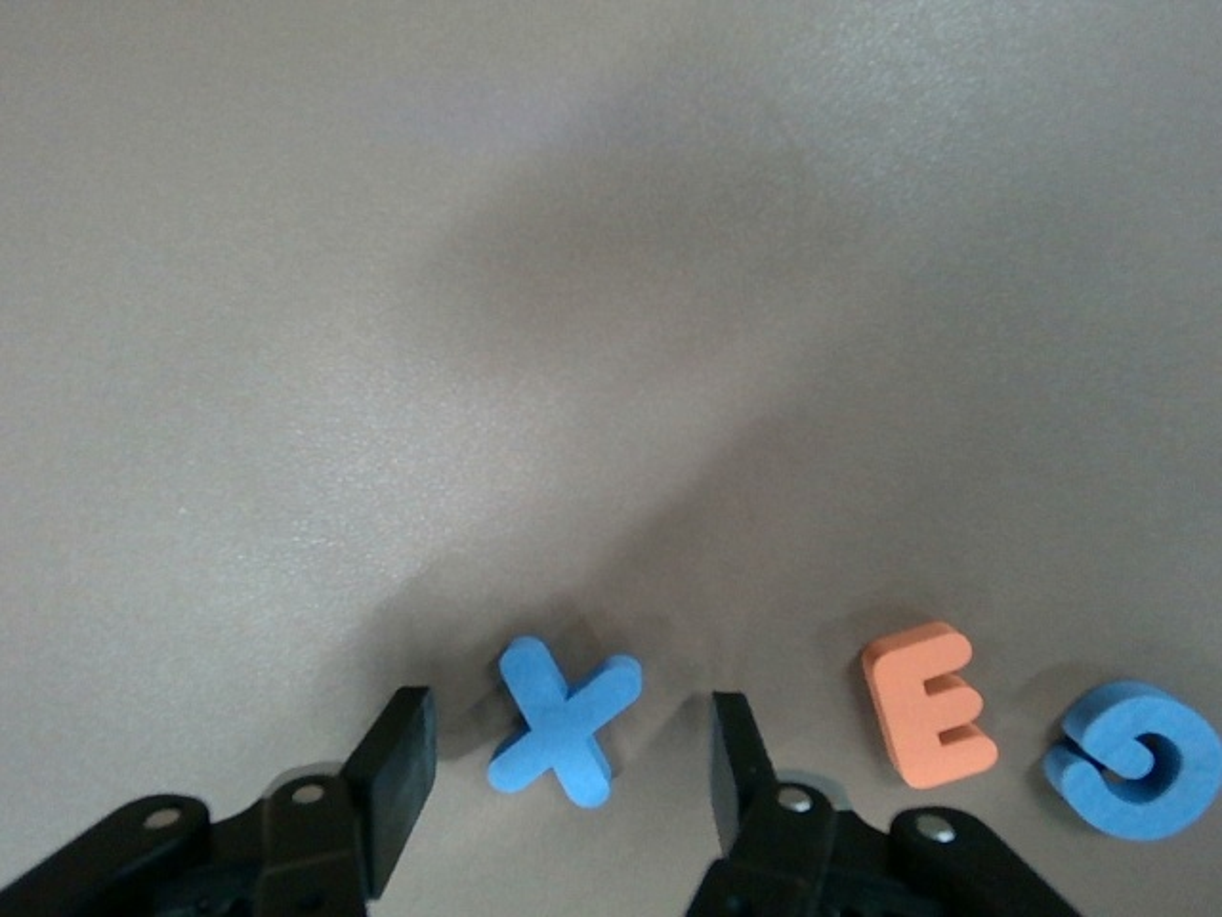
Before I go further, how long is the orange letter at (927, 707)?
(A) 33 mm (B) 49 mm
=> (A) 33 mm
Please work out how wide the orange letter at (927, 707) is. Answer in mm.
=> 21 mm
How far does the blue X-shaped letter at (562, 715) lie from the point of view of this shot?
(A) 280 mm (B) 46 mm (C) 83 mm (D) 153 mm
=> (D) 153 mm
